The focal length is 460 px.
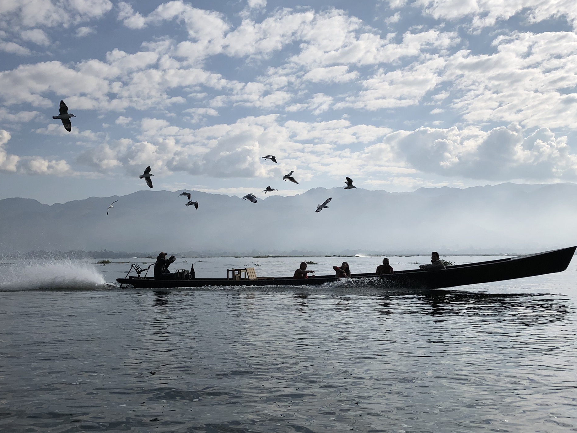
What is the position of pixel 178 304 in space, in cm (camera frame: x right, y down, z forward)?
(-600, 480, 2485)

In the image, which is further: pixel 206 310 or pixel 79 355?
pixel 206 310

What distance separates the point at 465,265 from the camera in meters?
28.4

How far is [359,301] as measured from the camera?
24.7 metres

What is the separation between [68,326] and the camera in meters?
16.7

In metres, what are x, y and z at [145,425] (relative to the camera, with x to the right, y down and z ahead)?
(-2.08, 3.03, 6.61)

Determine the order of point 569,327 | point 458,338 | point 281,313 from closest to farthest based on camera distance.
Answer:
1. point 458,338
2. point 569,327
3. point 281,313

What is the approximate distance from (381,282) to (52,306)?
66.0ft

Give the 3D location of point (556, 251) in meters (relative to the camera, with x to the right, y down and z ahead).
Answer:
(15.46, 2.04, 26.26)

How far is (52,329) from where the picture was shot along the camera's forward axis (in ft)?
52.2

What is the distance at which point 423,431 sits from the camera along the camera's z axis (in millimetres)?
6366

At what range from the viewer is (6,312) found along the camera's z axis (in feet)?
71.9

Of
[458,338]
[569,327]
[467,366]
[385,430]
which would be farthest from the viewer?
[569,327]

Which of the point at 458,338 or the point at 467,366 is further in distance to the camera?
the point at 458,338

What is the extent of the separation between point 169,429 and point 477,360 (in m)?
7.44

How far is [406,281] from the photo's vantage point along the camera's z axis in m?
29.9

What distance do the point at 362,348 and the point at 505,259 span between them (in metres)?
19.8

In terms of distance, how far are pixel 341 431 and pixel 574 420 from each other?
11.6ft

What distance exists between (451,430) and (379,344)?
20.6 feet

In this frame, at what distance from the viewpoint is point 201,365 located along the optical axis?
1023cm

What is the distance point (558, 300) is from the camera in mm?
25888

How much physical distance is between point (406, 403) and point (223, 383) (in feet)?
11.3

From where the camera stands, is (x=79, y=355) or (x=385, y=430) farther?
(x=79, y=355)
